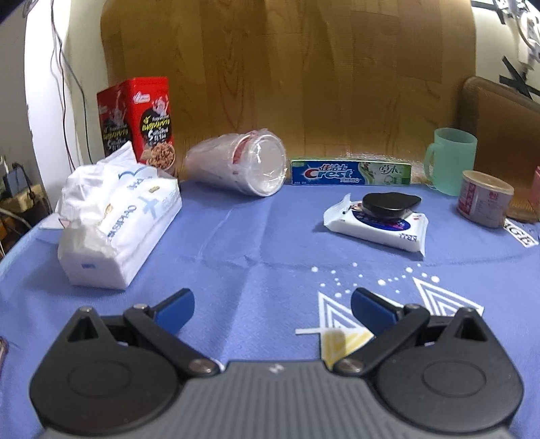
<question>Tell me how far into the scene the spot at pixel 165,294 sits, measured from the camera. Measure in centimeters.</question>
<answer>The camera is 18.2 cm from the spot at pixel 165,294.</answer>
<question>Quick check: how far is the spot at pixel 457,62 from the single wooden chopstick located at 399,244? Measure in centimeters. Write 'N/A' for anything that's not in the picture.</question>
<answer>N/A</answer>
<question>Which one is closer up, the spot at pixel 406,323 or the green mug? Write 'N/A' for anything that's not in the picture.</question>
<answer>The spot at pixel 406,323 is the nearer one.</answer>
<question>what is distance of the red snack box to the camera
Measure in centimeters. Write 'N/A' for anything that's not in the picture.</question>
<answer>Roughly 27.1 cm from the viewpoint.</answer>
<question>Depth of the spot at pixel 99,223 from the viewer? Measure in centimeters.</question>
<answer>Looks like 17.5 cm.</answer>
